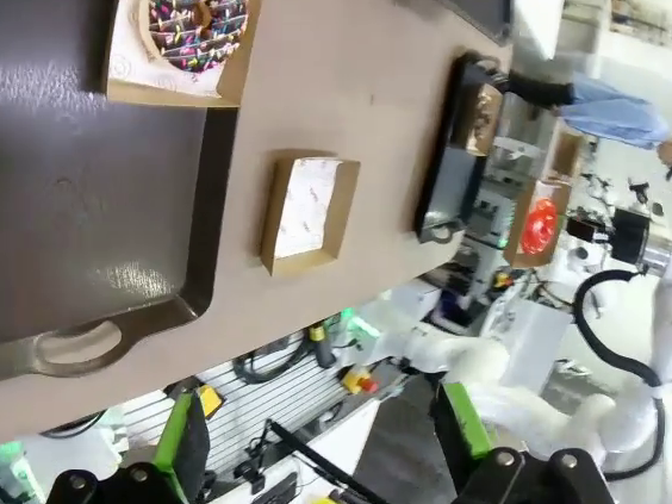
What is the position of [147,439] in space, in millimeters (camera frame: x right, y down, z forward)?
(-320, 316, 638)

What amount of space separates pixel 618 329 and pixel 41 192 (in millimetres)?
4349

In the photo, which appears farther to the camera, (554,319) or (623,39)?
(623,39)

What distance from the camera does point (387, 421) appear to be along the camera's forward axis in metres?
3.90

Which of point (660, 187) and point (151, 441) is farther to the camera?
point (660, 187)

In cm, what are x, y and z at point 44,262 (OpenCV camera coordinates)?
(-23.7, 0.8, 29.7)

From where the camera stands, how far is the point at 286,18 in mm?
411

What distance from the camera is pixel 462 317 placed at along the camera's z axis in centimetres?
269.8

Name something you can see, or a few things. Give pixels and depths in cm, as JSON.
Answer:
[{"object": "purple sprinkled donut", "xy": [198, 0], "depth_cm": 27.5}]

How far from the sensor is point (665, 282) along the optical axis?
1.853 feet

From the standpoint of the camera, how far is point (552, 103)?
2.45 metres

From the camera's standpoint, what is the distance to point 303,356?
39.20 inches

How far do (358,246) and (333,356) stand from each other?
415 millimetres

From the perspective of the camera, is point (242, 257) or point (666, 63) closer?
point (242, 257)

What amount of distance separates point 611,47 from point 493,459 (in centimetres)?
456.9

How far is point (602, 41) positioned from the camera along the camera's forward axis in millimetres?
3097

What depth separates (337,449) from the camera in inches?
51.87

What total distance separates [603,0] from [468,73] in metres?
3.76
